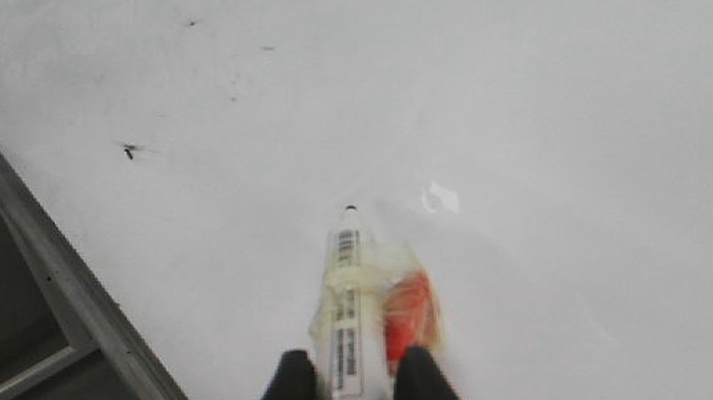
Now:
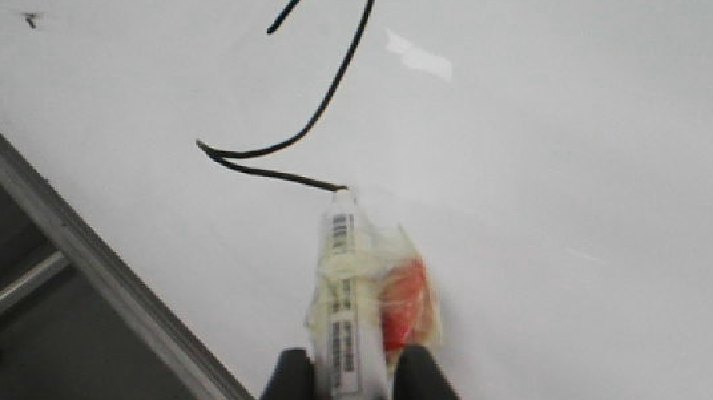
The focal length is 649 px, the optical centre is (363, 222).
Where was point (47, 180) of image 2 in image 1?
[117, 305]
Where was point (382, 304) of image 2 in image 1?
moved
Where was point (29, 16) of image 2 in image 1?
[129, 148]
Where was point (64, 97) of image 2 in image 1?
[151, 228]
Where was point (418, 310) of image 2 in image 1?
moved
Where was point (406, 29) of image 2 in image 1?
[517, 216]
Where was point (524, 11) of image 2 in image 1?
[642, 217]
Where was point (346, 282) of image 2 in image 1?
moved
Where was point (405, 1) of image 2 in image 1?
[517, 190]
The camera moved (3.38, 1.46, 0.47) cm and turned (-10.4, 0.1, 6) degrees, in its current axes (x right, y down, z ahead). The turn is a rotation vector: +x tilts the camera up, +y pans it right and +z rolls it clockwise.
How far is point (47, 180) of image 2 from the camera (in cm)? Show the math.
Match in image 1: (117, 305)
Lens distortion: small
With the camera's turn undone = (117, 305) rotated by (10.4, -0.1, -6) degrees = (122, 212)
Disparity in x = 122 - 47 = 75 px
Pixels from centre = 122 - 363 = -241 px
Depth = (focal length * move right - pixels from centre * move ahead) / disparity = (649 * 3.38 - (-241) * 0.47) / 75 = (2193.62 - (-113.27)) / 75 = 2306.89 / 75 = 30.8 cm
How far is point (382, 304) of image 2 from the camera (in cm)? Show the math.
Match in image 1: it moved, so can't triangulate
Depth by eye: about 13.7 cm
